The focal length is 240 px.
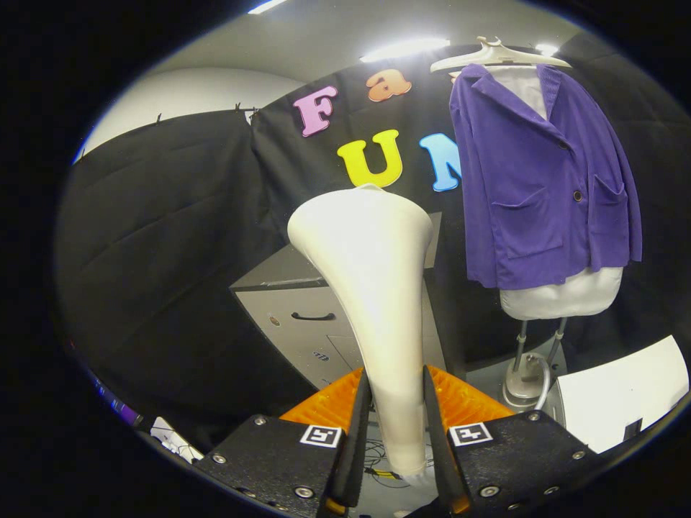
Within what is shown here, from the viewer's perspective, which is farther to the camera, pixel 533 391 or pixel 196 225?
pixel 196 225

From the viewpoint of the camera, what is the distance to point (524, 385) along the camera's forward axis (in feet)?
1.720

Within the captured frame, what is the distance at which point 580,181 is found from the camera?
0.230 meters

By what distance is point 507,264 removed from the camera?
357mm

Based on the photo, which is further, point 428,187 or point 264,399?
point 264,399

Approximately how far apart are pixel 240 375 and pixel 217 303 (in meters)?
0.436

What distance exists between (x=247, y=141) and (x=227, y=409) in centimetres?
163.7

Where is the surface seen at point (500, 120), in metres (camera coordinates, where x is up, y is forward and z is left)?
(0.296, 0.281, -0.255)

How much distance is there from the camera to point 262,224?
1.171 meters

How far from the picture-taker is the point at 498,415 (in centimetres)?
6.2

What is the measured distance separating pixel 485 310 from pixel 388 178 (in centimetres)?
77.1

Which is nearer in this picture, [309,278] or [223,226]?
[309,278]

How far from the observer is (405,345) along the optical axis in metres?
0.117

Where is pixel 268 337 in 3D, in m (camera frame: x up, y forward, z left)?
(-0.241, 0.594, 0.221)

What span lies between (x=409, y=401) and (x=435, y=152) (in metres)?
0.960

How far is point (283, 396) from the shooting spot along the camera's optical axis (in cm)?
114.2

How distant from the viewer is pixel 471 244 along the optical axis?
42.6 cm

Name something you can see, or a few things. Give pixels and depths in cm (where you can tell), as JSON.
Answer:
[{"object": "hanger", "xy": [499, 55]}, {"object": "purple jacket", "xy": [538, 179], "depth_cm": 28.8}, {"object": "cabinet", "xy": [301, 316], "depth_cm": 45.8}, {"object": "plain smooth white garment", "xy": [563, 295], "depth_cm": 29.1}, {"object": "stand", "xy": [527, 374], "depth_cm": 55.1}, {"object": "garment steamer", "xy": [369, 288], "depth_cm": 12.8}]
